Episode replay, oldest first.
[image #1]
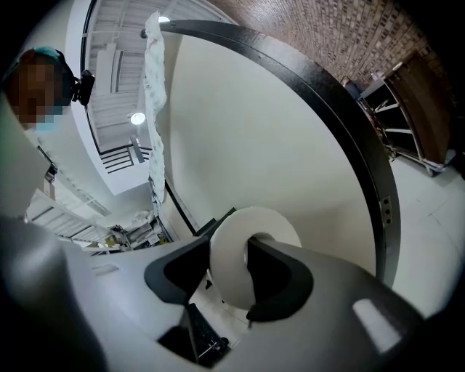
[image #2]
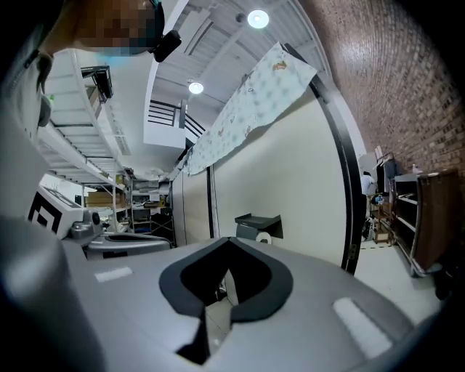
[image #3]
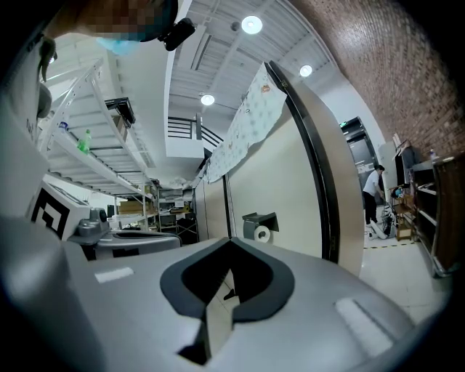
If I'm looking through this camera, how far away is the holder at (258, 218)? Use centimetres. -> approx. 46 centimeters
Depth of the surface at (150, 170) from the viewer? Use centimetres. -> approx. 318 centimeters
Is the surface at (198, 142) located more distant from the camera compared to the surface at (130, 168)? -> yep
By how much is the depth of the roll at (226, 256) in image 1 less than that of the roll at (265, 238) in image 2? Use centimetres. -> 29 centimeters
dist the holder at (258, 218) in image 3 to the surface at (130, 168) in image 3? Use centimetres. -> approx. 212 centimeters
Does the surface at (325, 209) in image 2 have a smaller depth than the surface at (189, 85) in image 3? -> yep
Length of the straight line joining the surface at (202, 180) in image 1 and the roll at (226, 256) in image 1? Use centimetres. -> approx. 26 centimeters
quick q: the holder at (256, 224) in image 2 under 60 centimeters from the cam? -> yep
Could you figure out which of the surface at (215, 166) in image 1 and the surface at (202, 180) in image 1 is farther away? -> the surface at (202, 180) in image 1
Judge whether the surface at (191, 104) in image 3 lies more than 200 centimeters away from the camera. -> yep
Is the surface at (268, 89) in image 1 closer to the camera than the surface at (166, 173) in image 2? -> yep
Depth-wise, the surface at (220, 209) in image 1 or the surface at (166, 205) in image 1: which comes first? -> the surface at (220, 209) in image 1
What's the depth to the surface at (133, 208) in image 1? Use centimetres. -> approx. 241 centimeters
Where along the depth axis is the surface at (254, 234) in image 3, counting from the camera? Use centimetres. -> approx. 46 centimeters
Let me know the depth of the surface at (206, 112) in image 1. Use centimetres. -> approx. 18 centimeters
